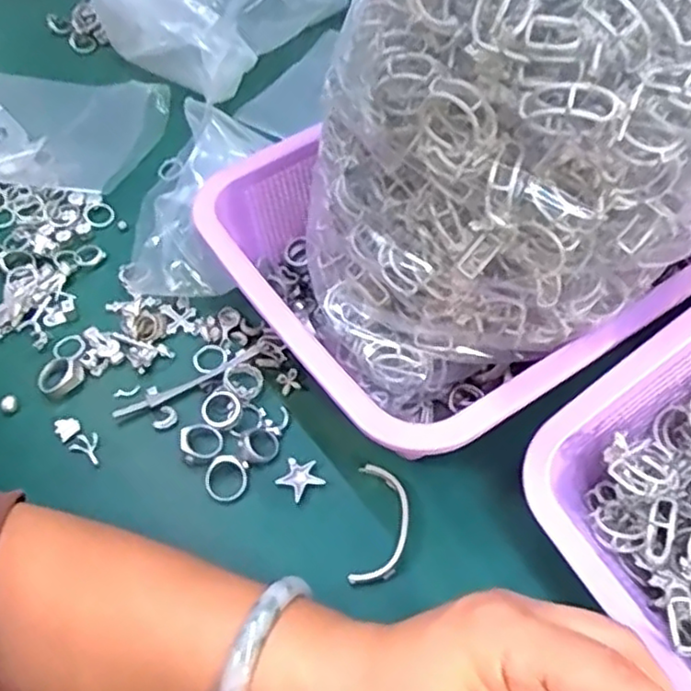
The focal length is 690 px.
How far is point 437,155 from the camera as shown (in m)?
0.259

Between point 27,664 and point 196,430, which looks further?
point 196,430

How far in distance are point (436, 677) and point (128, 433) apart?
0.239m

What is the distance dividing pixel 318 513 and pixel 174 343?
5.88 inches

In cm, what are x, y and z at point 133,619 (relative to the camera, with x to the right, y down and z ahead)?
(-8.6, 11.2, 27.3)

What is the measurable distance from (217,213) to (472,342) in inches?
6.84

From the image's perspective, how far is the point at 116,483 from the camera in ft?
1.255

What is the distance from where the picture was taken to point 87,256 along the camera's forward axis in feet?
1.569

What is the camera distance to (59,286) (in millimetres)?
460

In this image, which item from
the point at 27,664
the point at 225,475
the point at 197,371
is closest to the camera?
the point at 27,664

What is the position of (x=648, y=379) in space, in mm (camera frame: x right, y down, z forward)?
(140, 16, 333)

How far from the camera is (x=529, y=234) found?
287 mm

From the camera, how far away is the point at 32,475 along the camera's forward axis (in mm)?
391

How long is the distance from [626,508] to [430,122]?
201 millimetres

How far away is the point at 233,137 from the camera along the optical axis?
46.5 cm

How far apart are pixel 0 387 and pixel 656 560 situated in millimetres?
369

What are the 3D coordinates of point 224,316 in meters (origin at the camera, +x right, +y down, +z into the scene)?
(-0.079, -0.018, 0.444)

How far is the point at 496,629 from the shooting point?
230 millimetres

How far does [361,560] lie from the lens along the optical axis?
352 mm

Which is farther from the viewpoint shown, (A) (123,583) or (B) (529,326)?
(B) (529,326)

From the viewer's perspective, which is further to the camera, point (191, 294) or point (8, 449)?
point (191, 294)

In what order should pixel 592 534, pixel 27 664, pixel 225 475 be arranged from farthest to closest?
pixel 225 475
pixel 592 534
pixel 27 664

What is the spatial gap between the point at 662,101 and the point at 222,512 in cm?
27.7
